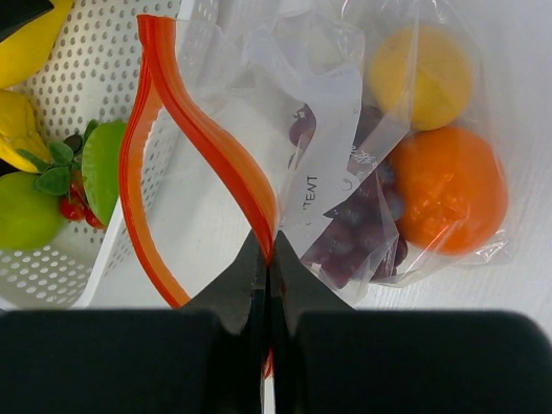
Q1. How far does the camera sit from the orange fruit located at (450, 177)? (in inches) A rough figure will do. Reply in plain English.
A1. Depth: 10 inches.

Q2. How far does the camera sit from the yellow fruit located at (22, 53)? (in inches) A rough figure will do. Reply in plain English.
A2. Depth: 14 inches.

Q3. Determine whether the orange fruit located at (450, 177) is wider than 6 inches. Answer yes or no.
A3. No.

Q4. I'm wondering how far the orange fruit located at (450, 177) is from the yellow fruit located at (22, 53). (in inches) A rough figure will do. Reply in plain English.
A4. I'd say 14 inches.

